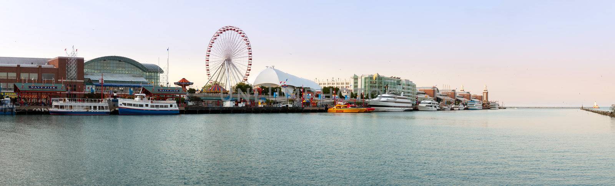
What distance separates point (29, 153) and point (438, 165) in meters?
27.5

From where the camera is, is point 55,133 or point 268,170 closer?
point 268,170

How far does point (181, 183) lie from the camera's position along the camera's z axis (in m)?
23.2

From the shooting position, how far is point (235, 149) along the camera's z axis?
3619 cm

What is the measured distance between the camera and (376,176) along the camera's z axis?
25.3 m

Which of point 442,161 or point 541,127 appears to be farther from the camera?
point 541,127

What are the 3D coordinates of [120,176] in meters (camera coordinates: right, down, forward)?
(-9.95, 4.45, 24.77)

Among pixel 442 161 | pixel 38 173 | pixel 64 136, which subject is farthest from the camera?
pixel 64 136

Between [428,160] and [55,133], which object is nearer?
[428,160]

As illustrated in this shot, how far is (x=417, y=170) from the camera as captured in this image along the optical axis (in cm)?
2680

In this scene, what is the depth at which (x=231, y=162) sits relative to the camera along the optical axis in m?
29.6

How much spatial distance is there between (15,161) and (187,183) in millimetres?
13399

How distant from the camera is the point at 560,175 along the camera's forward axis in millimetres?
25312

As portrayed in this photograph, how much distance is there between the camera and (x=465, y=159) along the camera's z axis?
31.5m

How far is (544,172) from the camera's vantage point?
26281 millimetres

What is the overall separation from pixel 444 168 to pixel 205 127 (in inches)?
1501

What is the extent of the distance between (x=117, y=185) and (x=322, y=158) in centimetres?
1352

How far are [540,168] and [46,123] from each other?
58.1 metres

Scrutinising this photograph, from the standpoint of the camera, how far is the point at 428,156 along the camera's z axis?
32500 mm

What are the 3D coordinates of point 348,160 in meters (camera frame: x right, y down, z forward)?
(2.70, 4.48, 30.92)

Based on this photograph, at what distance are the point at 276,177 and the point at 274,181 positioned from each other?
1174 mm

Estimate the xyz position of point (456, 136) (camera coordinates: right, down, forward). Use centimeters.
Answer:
(1572, 462, 4922)

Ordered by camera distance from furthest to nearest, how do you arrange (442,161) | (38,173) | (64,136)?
(64,136) → (442,161) → (38,173)
